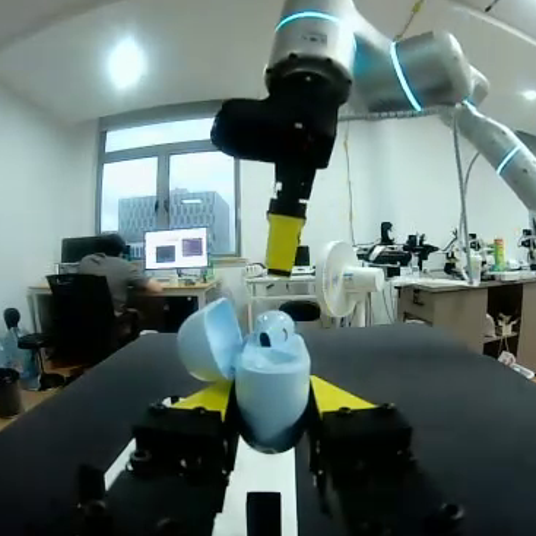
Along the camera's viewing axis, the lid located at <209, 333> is 10.1 cm out.
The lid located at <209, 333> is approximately 2.3 cm in width.
